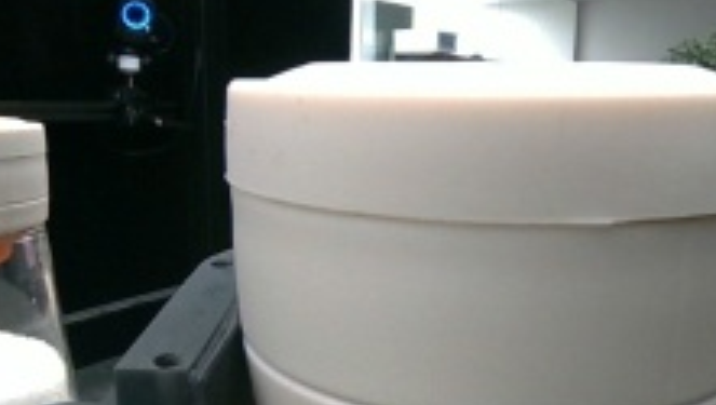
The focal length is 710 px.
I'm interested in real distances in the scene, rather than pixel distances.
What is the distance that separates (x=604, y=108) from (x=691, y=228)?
1.4 cm

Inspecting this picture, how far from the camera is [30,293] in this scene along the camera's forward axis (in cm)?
25.8

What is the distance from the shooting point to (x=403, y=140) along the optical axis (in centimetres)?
5.6

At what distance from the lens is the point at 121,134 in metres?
1.478

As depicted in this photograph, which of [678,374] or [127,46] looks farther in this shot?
[127,46]

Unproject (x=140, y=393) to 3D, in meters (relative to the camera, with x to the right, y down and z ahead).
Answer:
(-0.022, 0.020, 0.073)

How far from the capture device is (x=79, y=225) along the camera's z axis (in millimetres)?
1444

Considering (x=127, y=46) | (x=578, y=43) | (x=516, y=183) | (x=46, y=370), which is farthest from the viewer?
(x=578, y=43)

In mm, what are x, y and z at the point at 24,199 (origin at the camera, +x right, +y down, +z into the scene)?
(-114, -1, 251)

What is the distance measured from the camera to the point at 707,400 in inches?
2.52

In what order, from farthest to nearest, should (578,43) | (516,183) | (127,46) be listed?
(578,43) > (127,46) > (516,183)

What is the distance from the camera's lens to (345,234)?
0.061 metres

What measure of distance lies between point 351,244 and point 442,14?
5.012 meters

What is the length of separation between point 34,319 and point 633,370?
0.246 meters

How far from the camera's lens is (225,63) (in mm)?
1582

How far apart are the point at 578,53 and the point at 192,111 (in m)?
4.491

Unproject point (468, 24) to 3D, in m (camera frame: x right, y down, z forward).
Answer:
(0.790, -1.257, 5.027)

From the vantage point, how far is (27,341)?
257 mm

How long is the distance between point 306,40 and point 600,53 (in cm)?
427.0

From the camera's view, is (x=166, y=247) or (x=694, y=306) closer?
(x=694, y=306)

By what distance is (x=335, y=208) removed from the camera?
61mm

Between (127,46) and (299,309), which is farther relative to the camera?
(127,46)

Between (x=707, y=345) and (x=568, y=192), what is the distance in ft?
0.073
